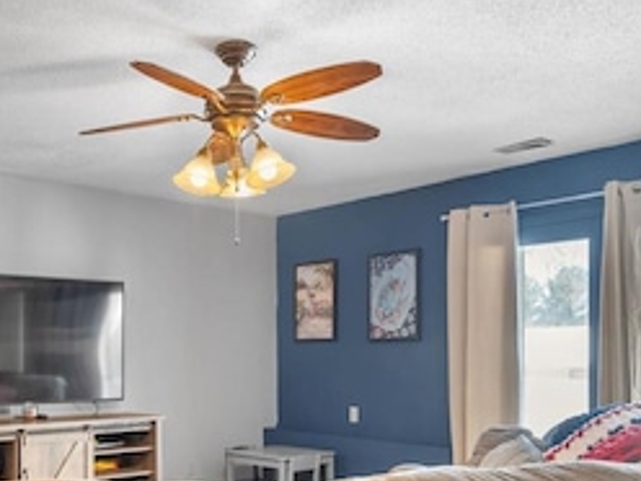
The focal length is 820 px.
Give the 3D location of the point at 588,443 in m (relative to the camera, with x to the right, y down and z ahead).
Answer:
(0.78, 0.62, 2.59)

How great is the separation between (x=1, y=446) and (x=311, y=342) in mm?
2460

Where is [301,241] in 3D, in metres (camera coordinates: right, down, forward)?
(-0.17, 0.03, 6.16)

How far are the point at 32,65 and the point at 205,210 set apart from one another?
9.52 feet

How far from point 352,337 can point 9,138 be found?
9.14 ft

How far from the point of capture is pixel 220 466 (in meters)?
5.69

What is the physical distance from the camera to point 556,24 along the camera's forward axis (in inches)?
119

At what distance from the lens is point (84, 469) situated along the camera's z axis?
439 centimetres

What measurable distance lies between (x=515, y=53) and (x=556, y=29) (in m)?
0.21

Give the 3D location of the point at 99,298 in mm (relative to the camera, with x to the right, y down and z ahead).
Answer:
(-1372, 354, 4951)

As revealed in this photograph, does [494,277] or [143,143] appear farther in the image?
[494,277]

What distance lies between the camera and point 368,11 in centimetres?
277

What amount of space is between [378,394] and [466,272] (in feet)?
3.49

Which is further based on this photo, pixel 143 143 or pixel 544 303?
pixel 544 303

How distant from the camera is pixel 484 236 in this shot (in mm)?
5039

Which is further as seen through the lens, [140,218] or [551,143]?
[140,218]

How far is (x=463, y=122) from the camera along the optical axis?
4.11 m

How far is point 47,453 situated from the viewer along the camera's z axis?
14.0 ft

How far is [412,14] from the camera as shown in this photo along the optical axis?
2.83 metres

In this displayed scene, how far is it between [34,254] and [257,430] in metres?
2.19

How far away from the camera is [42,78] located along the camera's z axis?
315cm
